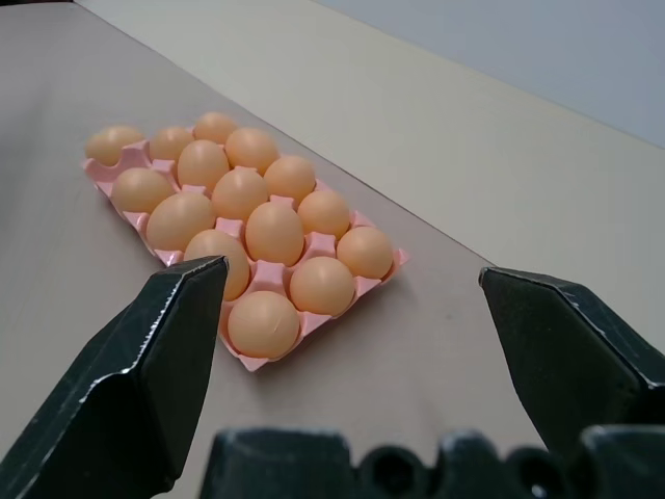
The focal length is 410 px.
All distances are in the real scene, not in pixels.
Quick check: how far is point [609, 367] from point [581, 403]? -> 0.9 cm
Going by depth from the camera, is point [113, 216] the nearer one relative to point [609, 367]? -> no
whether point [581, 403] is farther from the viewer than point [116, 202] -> no
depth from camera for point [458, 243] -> 34.0 cm
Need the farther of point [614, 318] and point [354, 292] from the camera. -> point [354, 292]
